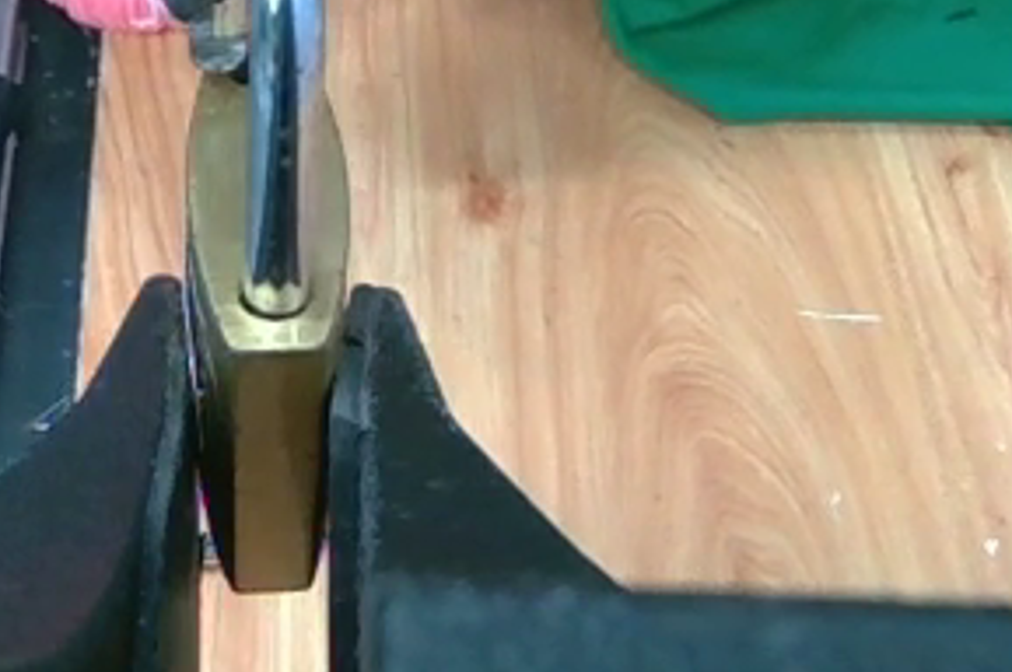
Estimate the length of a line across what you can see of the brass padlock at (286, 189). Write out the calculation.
Actual size ≈ 1.1 cm
Edges: (187, 189), (348, 189)
Size in the image = 348 − 187 = 161 px
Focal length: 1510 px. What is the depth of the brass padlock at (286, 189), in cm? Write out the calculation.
Distance = focal length × actual size ÷ size in the image = 1510 × 1.1 ÷ 161 = 10.3 cm
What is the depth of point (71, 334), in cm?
42.2
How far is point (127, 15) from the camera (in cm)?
45.9
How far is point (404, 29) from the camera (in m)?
0.476
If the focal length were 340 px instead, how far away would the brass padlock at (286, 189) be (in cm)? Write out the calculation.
Distance = focal length × actual size ÷ size in the image = 340 × 1.1 ÷ 161 = 2.3 cm
